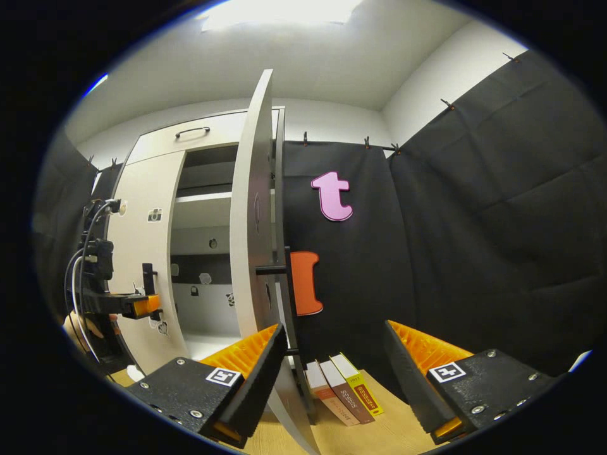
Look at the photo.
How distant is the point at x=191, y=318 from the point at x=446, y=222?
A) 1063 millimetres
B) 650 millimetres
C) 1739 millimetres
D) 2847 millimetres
A
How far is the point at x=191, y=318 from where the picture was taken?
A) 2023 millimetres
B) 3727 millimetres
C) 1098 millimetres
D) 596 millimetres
D
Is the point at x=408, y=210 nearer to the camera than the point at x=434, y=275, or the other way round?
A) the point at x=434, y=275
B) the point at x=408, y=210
A
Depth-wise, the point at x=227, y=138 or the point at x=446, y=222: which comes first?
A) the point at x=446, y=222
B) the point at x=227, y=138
B
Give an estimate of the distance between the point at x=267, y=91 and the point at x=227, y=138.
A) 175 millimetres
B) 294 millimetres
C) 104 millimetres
B
